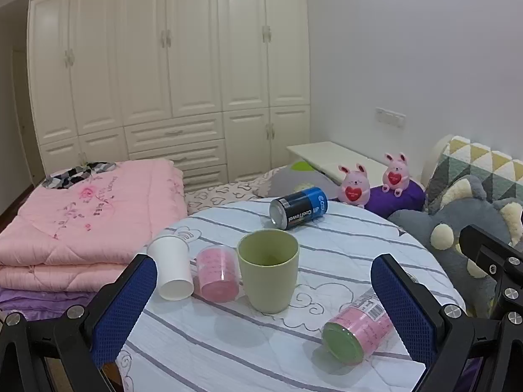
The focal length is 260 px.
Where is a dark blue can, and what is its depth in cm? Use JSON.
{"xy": [298, 207], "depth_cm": 50.3}
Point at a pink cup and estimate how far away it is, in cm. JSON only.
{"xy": [217, 273], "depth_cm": 33.5}
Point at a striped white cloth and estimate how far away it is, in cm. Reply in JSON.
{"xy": [251, 385], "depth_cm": 22.1}
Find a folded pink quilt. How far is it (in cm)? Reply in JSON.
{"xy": [87, 225], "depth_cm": 80.1}
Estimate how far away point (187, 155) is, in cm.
198.9
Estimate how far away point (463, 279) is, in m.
0.592
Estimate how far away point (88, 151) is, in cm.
167.8
